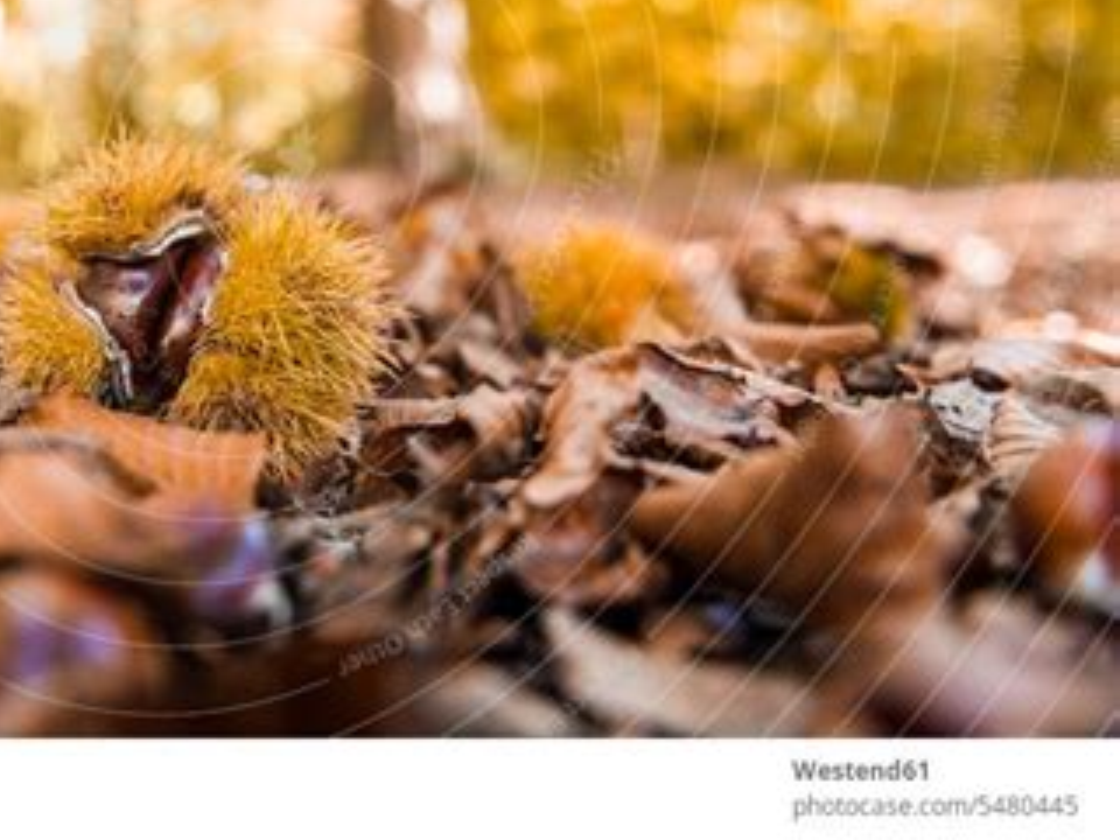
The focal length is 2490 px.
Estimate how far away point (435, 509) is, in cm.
39.2
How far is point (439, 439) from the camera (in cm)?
41.1
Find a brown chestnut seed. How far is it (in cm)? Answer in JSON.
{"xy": [152, 309], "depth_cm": 40.4}
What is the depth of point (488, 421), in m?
0.413
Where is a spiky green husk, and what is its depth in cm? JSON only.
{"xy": [257, 302], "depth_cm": 39.8}
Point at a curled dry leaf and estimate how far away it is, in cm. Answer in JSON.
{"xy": [22, 516], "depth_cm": 37.5}
